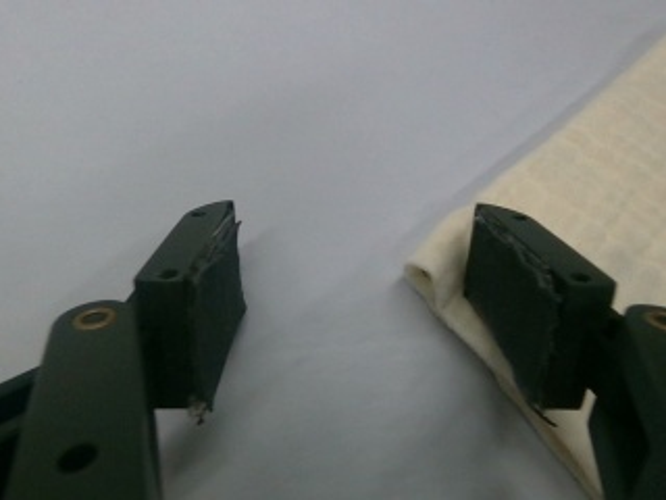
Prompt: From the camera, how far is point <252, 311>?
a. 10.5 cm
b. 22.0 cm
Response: a. 10.5 cm

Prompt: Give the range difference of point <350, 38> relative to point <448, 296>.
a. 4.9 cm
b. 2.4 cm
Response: a. 4.9 cm

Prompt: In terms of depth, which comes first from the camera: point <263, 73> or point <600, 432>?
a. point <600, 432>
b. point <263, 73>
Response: a. point <600, 432>

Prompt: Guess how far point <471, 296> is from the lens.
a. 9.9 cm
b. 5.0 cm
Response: a. 9.9 cm

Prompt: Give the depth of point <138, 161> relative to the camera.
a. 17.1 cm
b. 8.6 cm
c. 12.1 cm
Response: c. 12.1 cm

